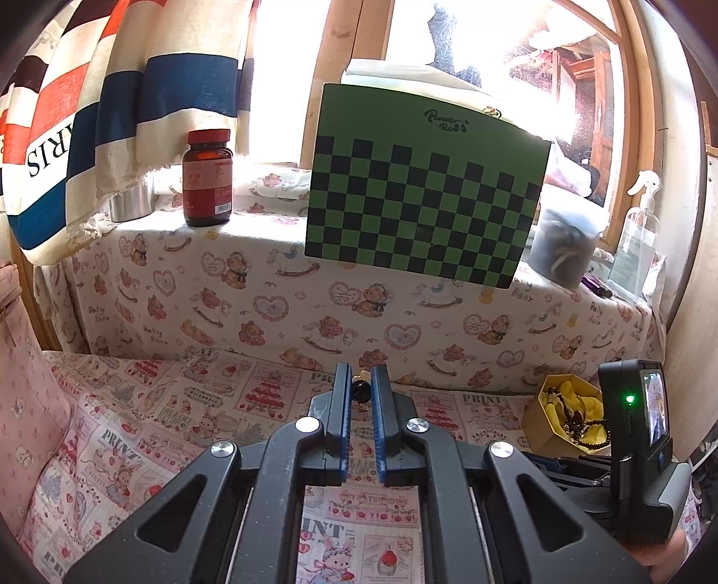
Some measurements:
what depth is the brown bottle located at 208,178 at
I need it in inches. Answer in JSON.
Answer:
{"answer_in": 8.9}
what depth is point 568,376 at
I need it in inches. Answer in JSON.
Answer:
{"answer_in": 10.5}
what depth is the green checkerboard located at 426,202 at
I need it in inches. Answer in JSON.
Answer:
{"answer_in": 7.2}
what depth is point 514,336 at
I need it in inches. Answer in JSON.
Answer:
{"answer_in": 10.3}
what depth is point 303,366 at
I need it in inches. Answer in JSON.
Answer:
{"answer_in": 11.8}
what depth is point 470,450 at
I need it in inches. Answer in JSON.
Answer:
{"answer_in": 2.7}
